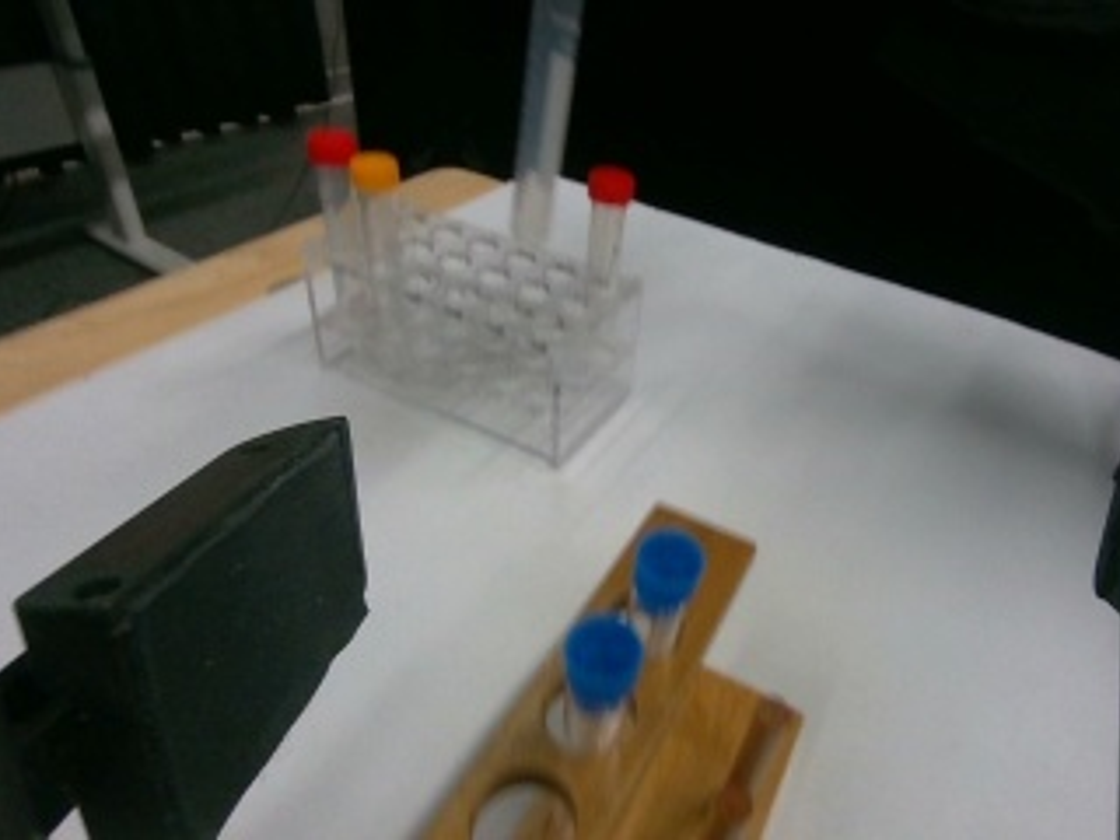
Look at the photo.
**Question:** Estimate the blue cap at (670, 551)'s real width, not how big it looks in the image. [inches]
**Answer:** 0.6

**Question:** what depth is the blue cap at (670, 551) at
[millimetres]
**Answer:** 179

